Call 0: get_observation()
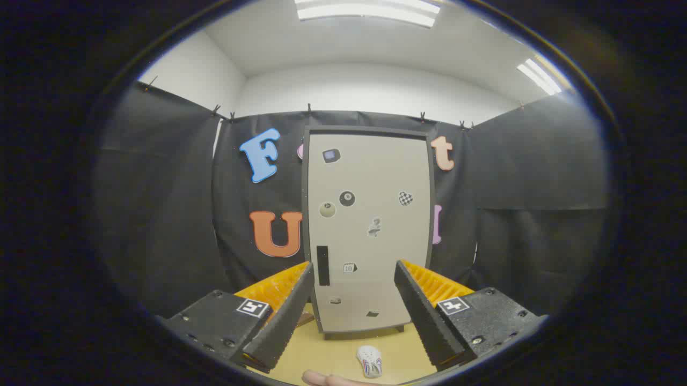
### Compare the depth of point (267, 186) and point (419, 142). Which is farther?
Point (267, 186)

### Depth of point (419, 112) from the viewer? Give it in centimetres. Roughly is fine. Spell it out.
One hundred fourteen centimetres

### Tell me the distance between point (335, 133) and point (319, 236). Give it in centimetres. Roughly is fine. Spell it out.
Thirty-four centimetres

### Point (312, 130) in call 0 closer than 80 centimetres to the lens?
Yep

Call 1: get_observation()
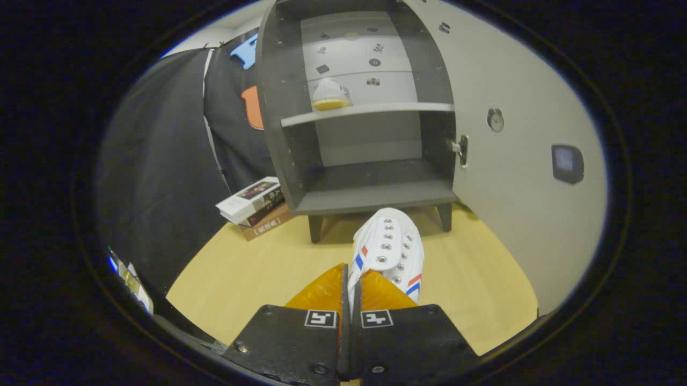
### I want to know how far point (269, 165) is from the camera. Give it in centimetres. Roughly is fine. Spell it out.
Seventy-nine centimetres

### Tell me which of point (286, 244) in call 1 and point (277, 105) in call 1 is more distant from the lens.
Point (286, 244) in call 1

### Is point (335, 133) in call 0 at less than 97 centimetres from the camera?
Yep

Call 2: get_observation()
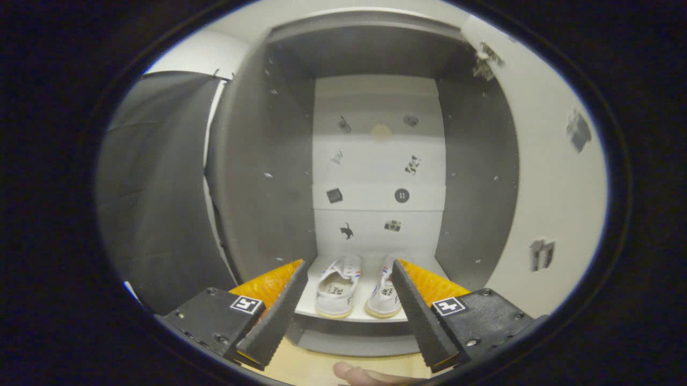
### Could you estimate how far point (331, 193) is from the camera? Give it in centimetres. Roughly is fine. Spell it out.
Fifty centimetres

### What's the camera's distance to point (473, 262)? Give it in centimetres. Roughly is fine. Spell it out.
Twenty-seven centimetres

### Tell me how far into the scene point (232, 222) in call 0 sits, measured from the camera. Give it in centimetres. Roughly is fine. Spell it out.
Eighty centimetres

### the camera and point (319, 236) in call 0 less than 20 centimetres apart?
Nope

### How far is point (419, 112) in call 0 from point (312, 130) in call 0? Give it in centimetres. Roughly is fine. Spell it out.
One hundred nine centimetres

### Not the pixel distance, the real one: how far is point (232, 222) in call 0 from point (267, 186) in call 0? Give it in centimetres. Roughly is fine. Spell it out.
Thirty-two centimetres

